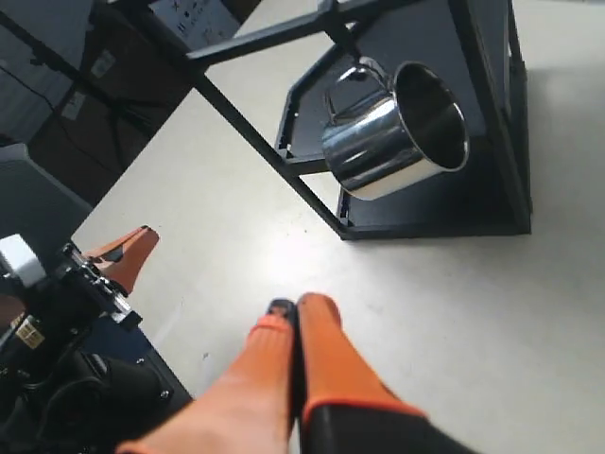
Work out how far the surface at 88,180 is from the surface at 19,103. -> 0.423 m
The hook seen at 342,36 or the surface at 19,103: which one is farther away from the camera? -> the surface at 19,103
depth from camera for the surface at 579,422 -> 0.402 m
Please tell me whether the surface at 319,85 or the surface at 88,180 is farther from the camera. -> the surface at 88,180
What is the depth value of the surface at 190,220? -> 0.813 m
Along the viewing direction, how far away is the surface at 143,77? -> 2.313 m
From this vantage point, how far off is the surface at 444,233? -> 0.542 m
